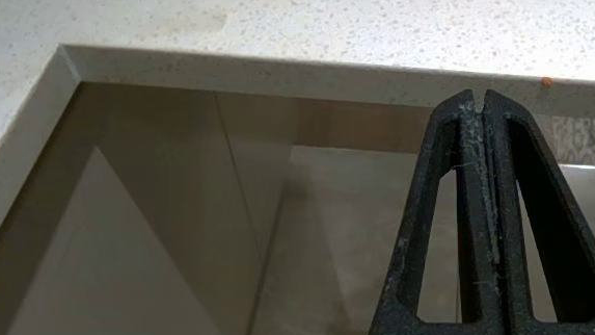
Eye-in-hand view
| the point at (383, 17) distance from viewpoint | 491 mm. |
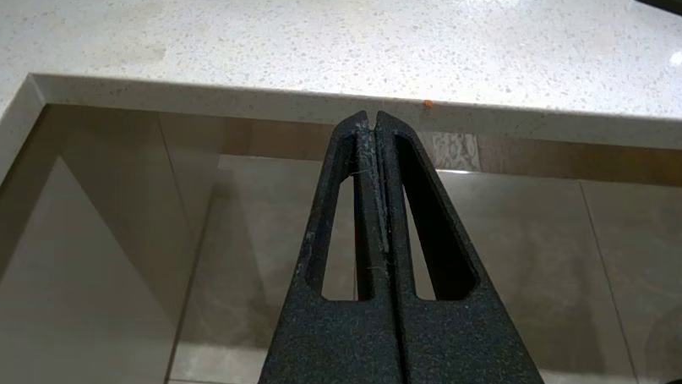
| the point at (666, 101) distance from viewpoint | 474 mm. |
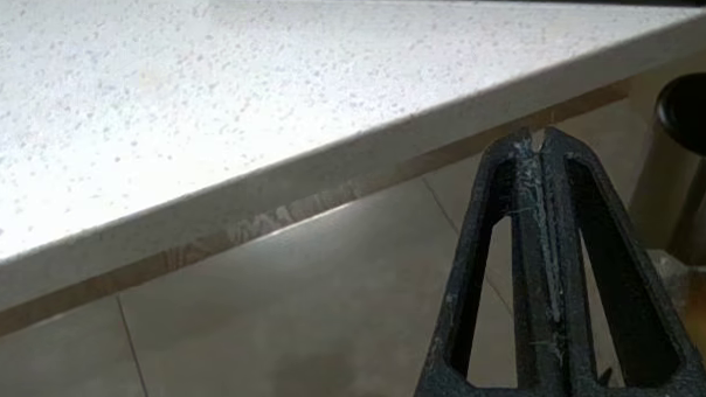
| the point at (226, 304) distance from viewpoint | 1393 mm. |
